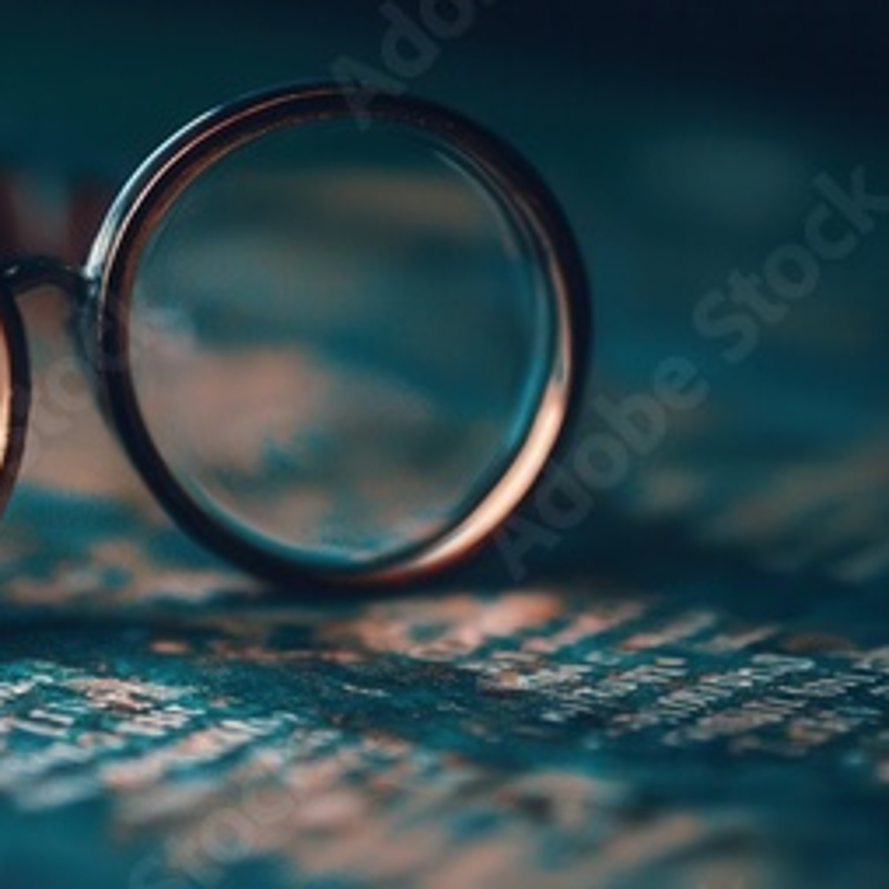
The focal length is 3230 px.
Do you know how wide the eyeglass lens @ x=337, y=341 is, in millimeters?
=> 43 mm
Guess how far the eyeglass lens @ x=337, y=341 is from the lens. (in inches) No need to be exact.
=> 14 in
